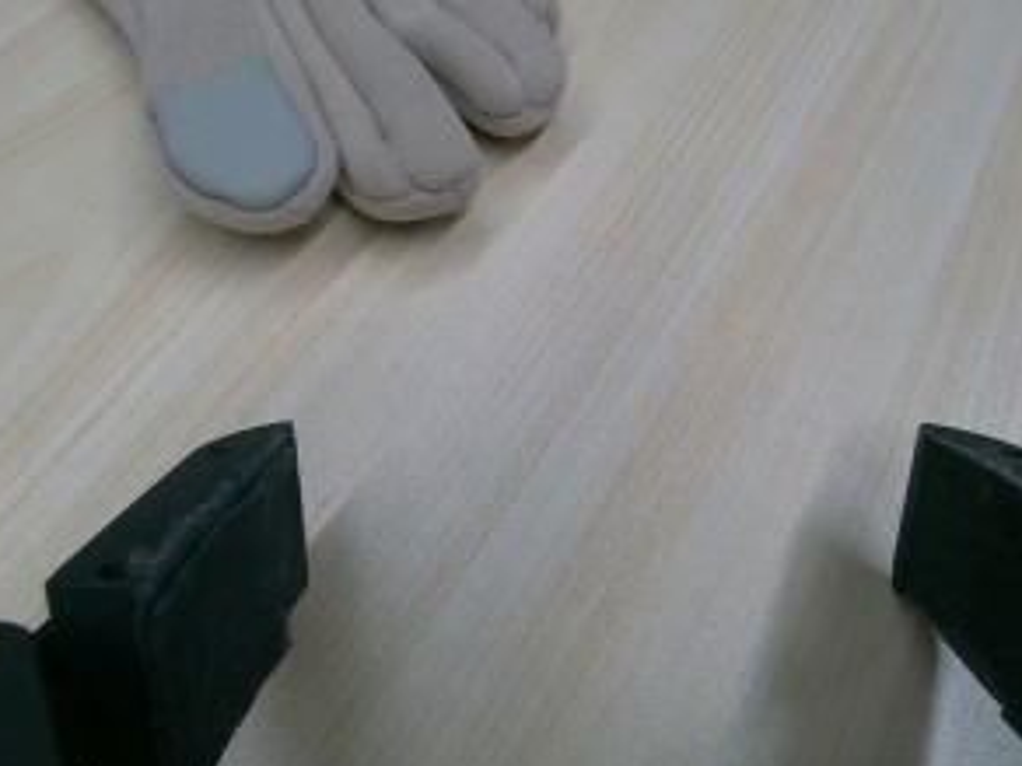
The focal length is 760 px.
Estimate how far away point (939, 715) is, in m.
0.10
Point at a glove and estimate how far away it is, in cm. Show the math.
Position in the image: (309, 96)
Opposite edges: (152, 117), (547, 117)
Span in the image = 547 − 152 = 395 px
True span ≈ 6.5 cm
Distance from the camera = focal length × true span / span in the image = 760 × 6.5 / 395 = 12.5 cm
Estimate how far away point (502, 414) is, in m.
0.12
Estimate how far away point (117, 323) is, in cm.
12.2
